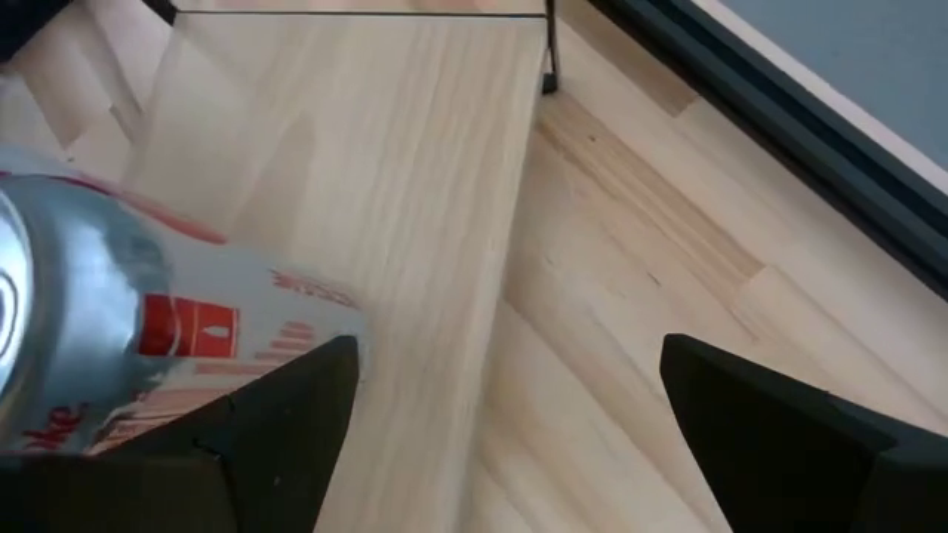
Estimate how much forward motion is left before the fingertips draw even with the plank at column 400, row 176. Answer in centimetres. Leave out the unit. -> 10.7
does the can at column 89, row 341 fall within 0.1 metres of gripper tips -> yes
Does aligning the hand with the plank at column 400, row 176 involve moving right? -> no
